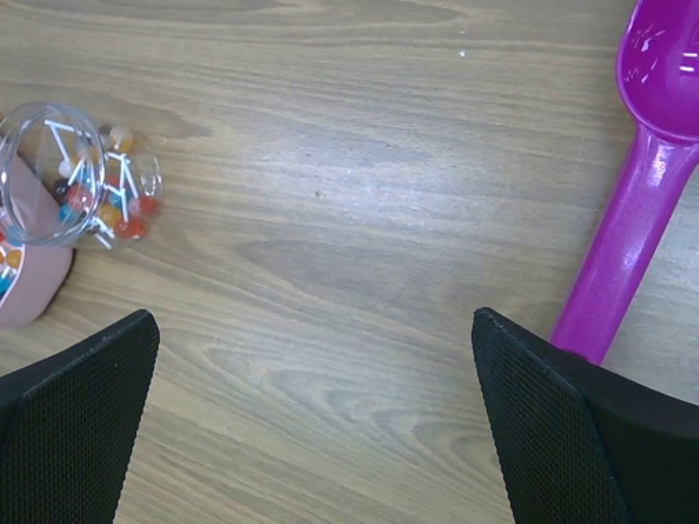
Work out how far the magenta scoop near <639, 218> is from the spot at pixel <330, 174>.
0.152 m
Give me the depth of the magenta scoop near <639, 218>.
0.208 m
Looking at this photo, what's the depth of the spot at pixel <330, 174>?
0.295 m
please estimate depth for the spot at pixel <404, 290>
0.279 m
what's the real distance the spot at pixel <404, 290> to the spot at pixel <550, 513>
0.183 m
